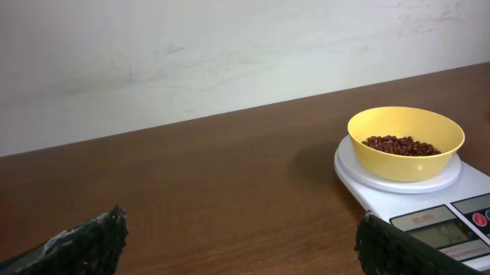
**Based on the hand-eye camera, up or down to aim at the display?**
down

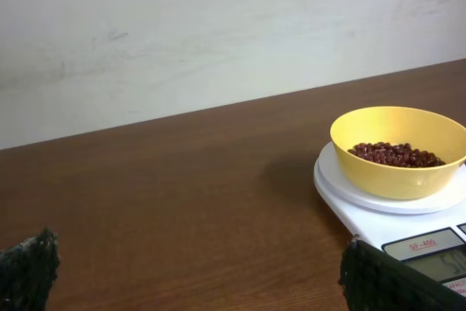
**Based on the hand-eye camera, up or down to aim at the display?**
down

